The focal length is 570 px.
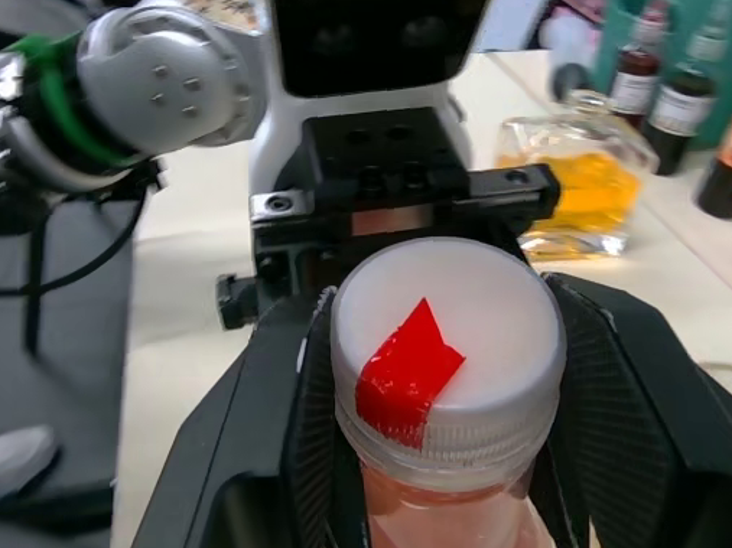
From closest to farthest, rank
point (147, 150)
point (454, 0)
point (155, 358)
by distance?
point (454, 0) → point (147, 150) → point (155, 358)

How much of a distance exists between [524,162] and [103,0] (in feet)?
3.115

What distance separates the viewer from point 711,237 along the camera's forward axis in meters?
0.426

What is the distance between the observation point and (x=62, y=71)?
0.705 ft

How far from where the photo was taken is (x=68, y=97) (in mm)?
216

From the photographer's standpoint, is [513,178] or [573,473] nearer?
[573,473]

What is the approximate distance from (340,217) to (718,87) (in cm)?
47.4

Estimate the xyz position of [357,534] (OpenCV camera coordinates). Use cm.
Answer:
(-0.1, 4.2, 9.3)

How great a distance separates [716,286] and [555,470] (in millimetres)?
365

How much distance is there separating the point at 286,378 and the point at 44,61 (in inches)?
8.26

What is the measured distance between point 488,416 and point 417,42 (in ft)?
0.263

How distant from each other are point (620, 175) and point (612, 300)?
1.058ft

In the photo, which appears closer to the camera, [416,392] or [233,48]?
[416,392]

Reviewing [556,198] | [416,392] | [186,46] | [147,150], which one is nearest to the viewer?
[416,392]

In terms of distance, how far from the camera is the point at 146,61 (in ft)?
0.666

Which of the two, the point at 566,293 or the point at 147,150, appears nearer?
the point at 566,293

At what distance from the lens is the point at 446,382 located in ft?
0.244

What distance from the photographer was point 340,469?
0.304 ft

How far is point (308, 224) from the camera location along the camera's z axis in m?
0.125

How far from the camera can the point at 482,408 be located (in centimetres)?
7.2

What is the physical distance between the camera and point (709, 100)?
437 mm

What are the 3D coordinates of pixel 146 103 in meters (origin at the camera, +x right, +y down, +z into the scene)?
(-0.082, -0.064, 0.213)

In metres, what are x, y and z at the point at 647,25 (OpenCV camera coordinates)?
(0.227, -0.201, 0.440)
